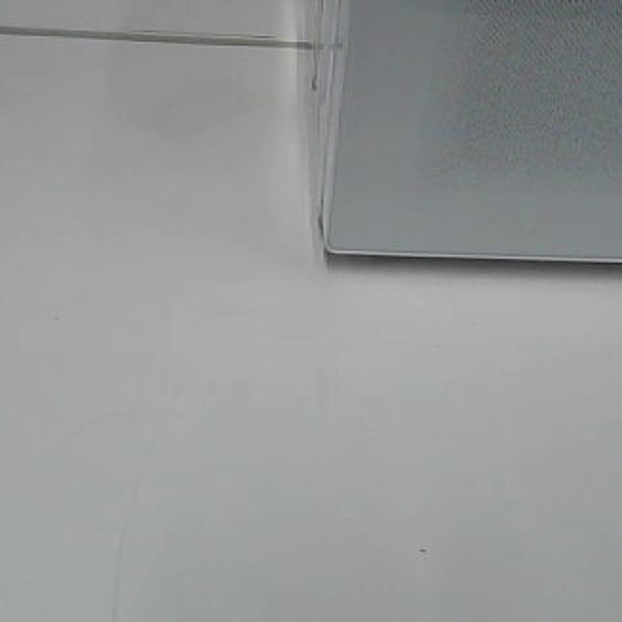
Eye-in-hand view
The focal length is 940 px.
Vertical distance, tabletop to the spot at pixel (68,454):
0.0 inches
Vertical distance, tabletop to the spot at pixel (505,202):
2.1 inches
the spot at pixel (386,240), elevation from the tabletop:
1.0 inches
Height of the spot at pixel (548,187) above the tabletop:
2.5 inches
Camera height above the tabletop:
14.3 inches
